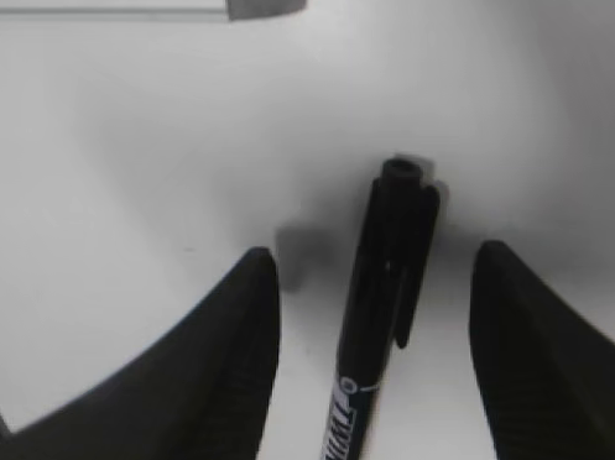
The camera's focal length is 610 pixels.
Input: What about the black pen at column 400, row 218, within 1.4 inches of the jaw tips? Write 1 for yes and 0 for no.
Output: 1
